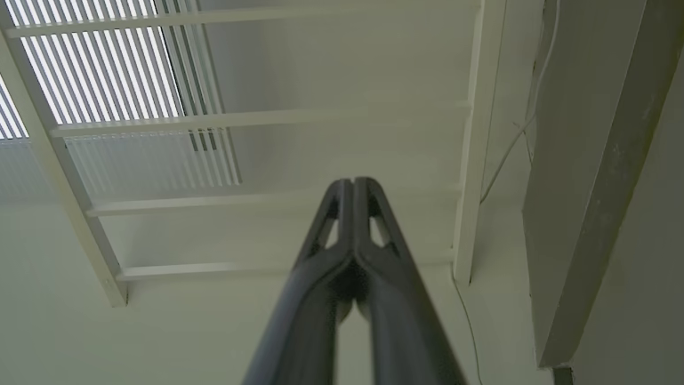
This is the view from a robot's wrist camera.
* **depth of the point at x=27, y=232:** 45.8 in.
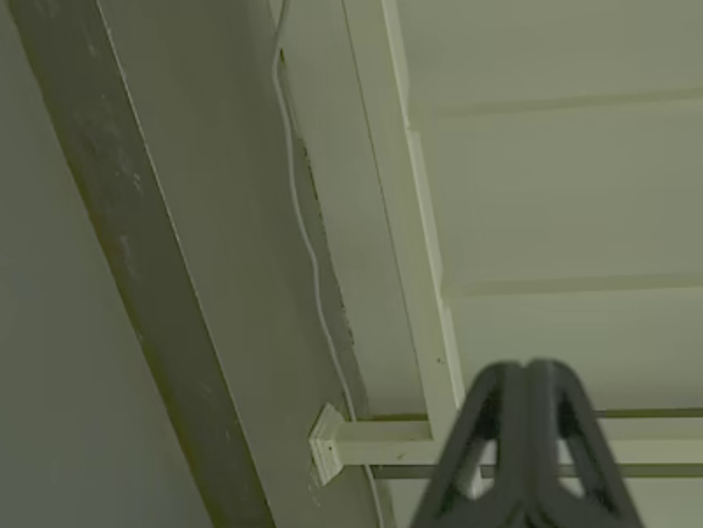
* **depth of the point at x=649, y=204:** 38.3 in.
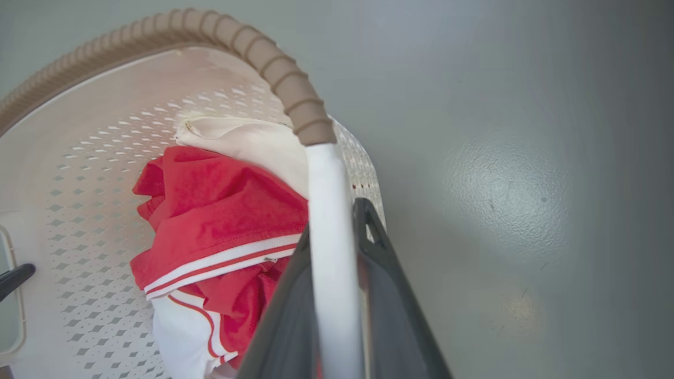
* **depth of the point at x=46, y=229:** 7.8 in.
